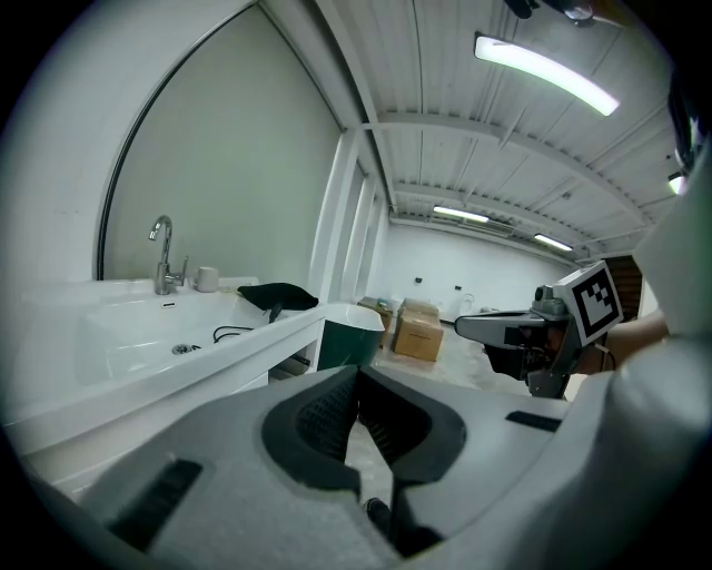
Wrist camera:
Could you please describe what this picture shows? A fisheye view over a grey gripper with black fingertips shows a white sink with a chrome faucet under a mirror, a white cup and a black item on the counter, a dark green bin, cardboard boxes on the floor, and another gripper device with a black-and-white marker on the right.
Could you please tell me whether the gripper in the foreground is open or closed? Slightly open
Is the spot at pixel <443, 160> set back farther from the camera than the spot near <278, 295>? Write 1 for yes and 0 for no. 1
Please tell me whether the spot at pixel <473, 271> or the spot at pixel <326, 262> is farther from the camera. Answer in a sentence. My answer is the spot at pixel <473, 271>.
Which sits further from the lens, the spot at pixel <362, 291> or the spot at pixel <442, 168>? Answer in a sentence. The spot at pixel <362, 291> is deeper.
